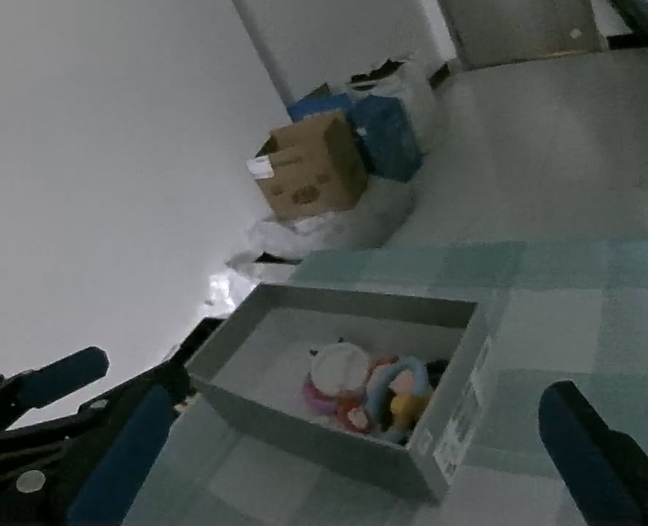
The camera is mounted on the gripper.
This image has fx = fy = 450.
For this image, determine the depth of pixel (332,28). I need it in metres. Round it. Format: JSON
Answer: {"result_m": 1.63}
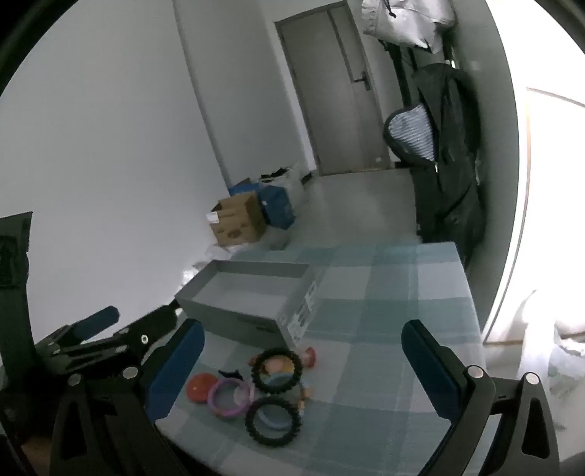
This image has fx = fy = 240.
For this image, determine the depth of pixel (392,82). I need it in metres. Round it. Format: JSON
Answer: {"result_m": 1.83}
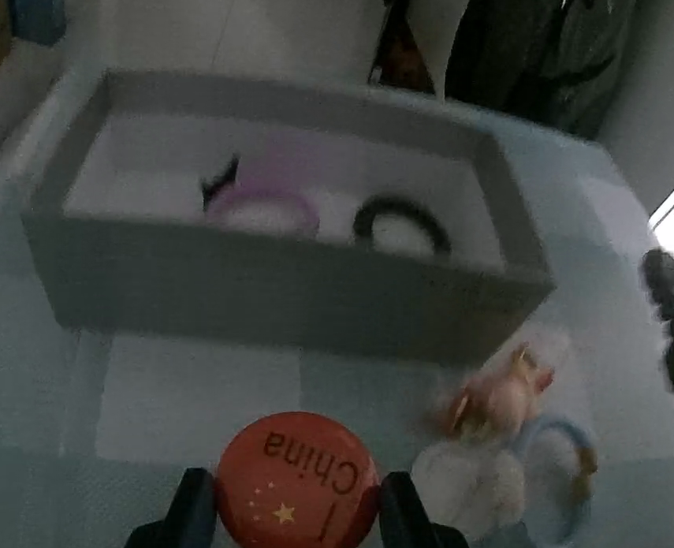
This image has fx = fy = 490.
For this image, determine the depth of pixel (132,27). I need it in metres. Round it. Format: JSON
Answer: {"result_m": 1.21}
